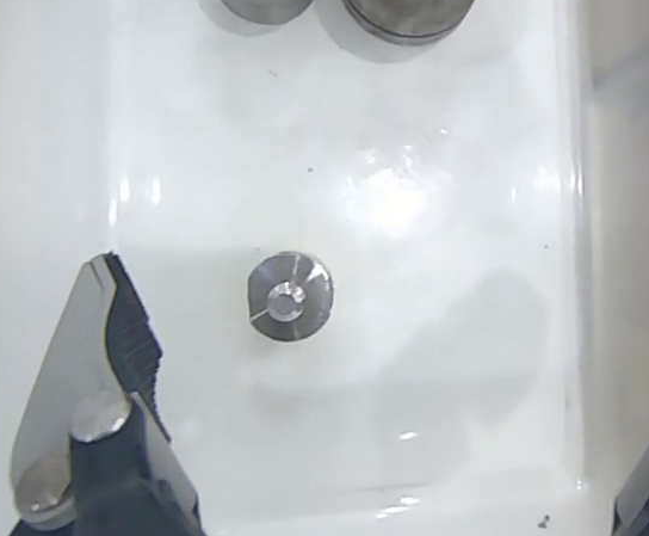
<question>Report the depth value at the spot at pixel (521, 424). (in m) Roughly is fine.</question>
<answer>0.21m</answer>
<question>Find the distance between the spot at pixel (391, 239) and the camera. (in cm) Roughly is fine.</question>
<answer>21cm</answer>
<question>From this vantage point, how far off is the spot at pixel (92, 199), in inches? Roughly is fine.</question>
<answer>8in</answer>
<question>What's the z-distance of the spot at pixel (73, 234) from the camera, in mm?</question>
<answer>206mm</answer>
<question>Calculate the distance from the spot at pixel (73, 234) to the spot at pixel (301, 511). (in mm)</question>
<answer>124mm</answer>
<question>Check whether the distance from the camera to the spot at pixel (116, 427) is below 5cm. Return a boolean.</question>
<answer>False</answer>
